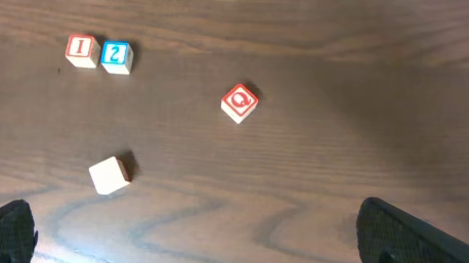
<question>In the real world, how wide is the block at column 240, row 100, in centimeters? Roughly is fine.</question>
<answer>About 3 cm.</answer>
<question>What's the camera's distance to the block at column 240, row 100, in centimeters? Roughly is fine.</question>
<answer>About 37 cm.</answer>
